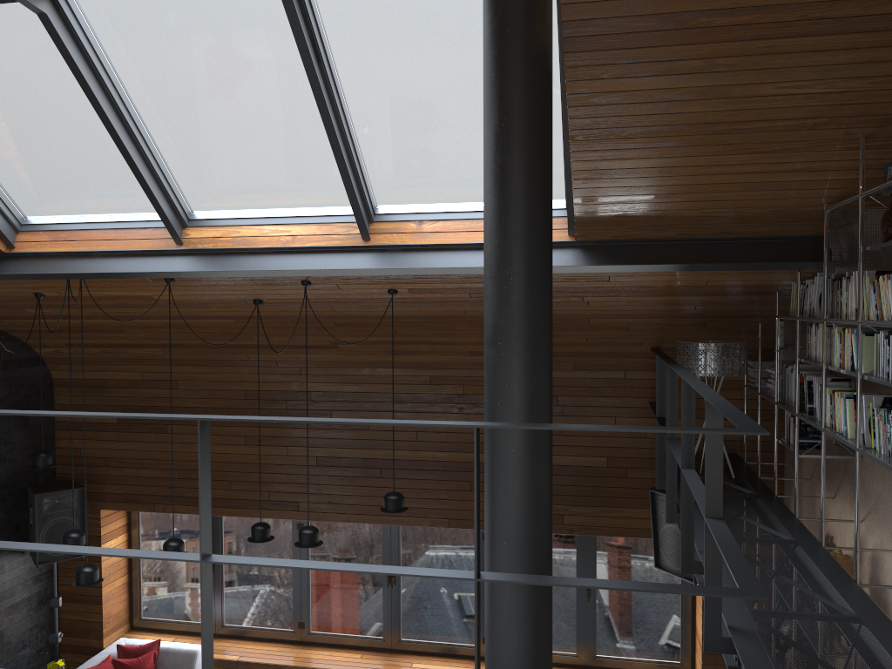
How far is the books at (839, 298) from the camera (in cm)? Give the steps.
Endpoints: (838, 278), (838, 318)
Actual span: about 21.2 cm
Span in the image = 318 - 278 = 40 px
Focal length: about 770 px
Distance from the camera = focal length * actual span / span in the image = 770 * 21.2 / 40 = 408.1 cm
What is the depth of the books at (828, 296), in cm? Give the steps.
Endpoints: (821, 272), (822, 316)
Actual span: about 25.4 cm
Span in the image = sqrt((822 - 821)^2 + (316 - 272)^2) = 44 px
Distance from the camera = focal length * actual span / span in the image = 770 * 25.4 / 44 = 444.5 cm
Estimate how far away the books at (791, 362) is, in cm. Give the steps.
Endpoints: (776, 363), (810, 362)
Actual span: about 23.0 cm
Span in the image = sqrt((810 - 776)^2 + (363 - 362)^2) = 34 px
Distance from the camera = focal length * actual span / span in the image = 770 * 23.0 / 34 = 520.9 cm
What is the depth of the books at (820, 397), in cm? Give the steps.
Endpoints: (820, 375), (820, 422)
Actual span: about 27.1 cm
Span in the image = 422 - 375 = 47 px
Distance from the camera = focal length * actual span / span in the image = 770 * 27.1 / 47 = 444.0 cm
